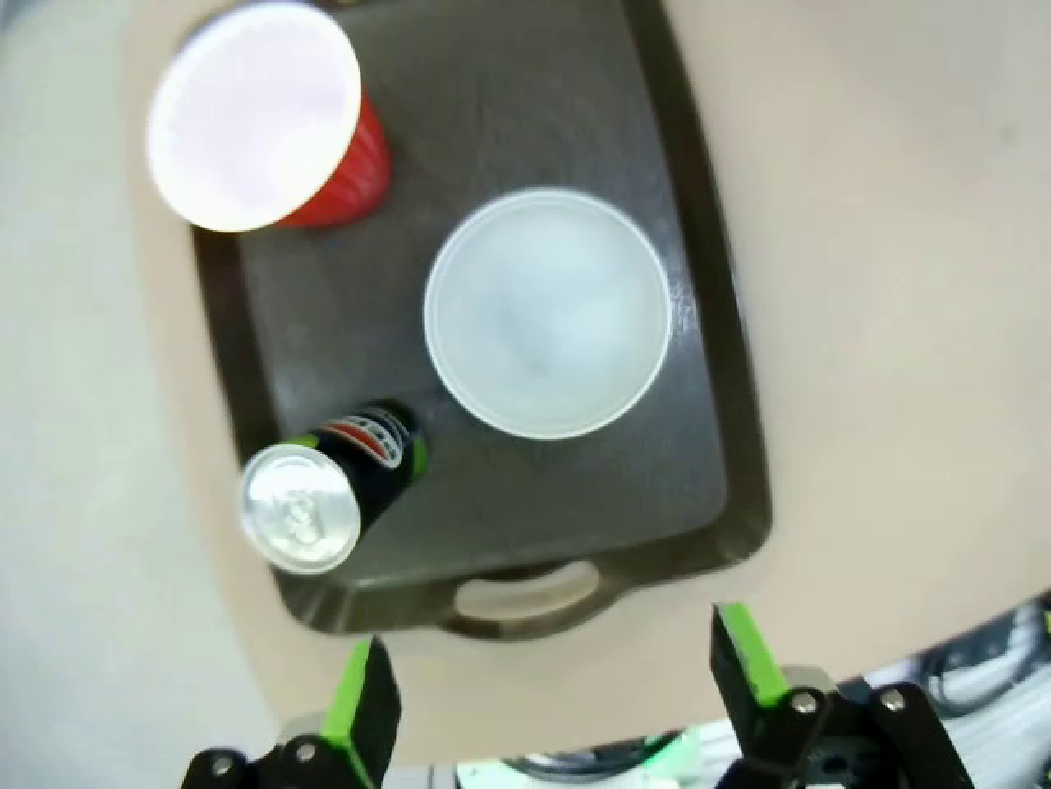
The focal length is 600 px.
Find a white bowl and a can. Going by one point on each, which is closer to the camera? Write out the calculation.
White bowl: pixel (549, 299), depth: about 28.0 cm
Can: pixel (316, 489), depth: about 21.5 cm
Comparison: 21.5 < 28.0
Answer: can
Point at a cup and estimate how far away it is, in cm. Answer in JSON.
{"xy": [265, 135], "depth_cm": 19.5}
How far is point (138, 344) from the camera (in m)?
0.31
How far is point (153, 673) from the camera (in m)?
0.35
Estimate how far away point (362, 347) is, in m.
0.32
